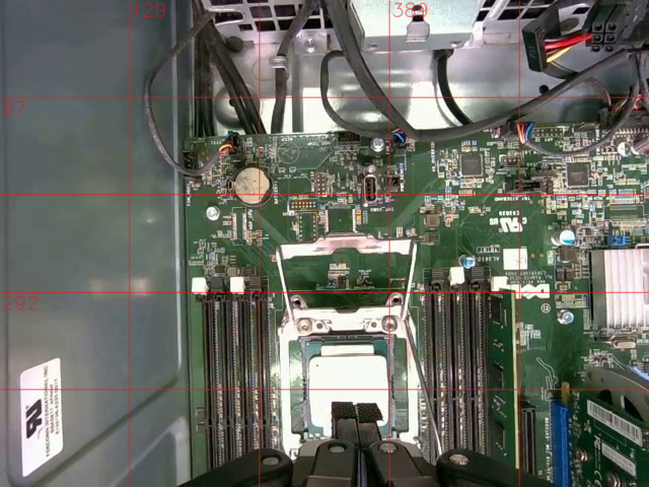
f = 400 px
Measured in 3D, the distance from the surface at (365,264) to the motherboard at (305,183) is 57 millimeters.
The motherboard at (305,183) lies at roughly 227 millimeters from the camera.
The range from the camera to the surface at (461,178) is 224 millimeters.
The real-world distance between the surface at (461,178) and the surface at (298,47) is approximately 125 millimeters.
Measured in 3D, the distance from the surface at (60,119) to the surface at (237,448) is 185 millimeters.
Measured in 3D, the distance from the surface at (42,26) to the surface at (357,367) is 193 millimeters.
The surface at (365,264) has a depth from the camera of 225 millimeters.
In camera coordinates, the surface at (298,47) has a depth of 240 millimeters.
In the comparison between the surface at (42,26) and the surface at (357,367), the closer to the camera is the surface at (42,26).
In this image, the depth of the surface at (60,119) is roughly 131 millimeters.
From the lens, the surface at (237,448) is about 224 millimeters away.
